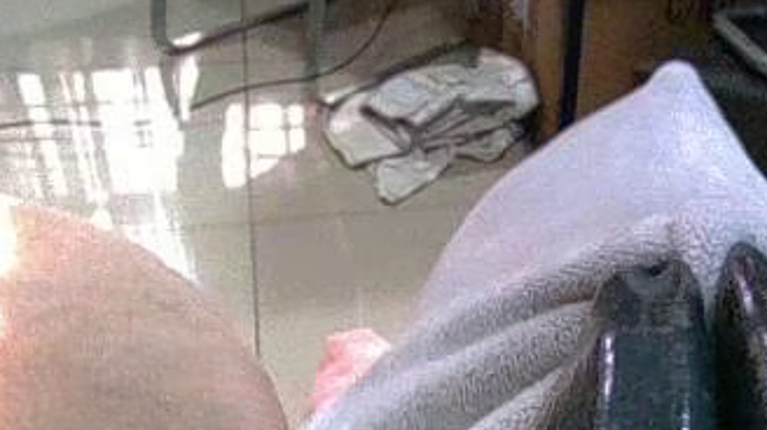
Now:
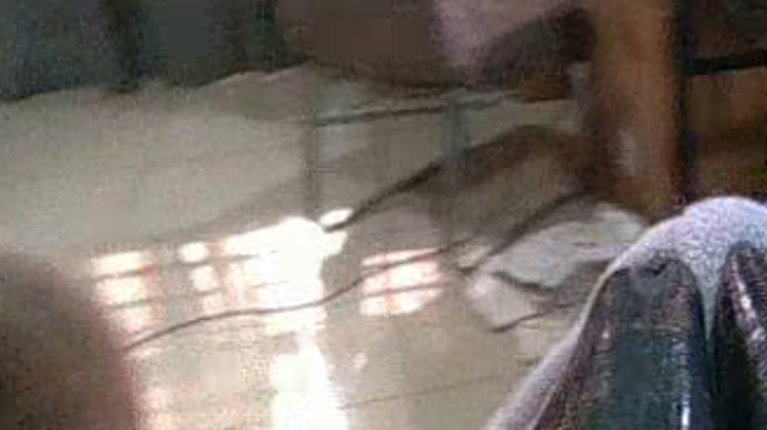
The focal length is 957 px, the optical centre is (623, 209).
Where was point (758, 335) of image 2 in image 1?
on the gripper
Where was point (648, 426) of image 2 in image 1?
on the gripper
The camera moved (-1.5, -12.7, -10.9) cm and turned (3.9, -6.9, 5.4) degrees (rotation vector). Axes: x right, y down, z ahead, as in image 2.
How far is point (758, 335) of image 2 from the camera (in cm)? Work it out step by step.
In image 1: it moves with the camera, so can't triangulate
Estimated depth: about 7.8 cm
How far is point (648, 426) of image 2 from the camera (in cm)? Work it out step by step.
In image 1: it moves with the camera, so can't triangulate
Estimated depth: about 6.8 cm
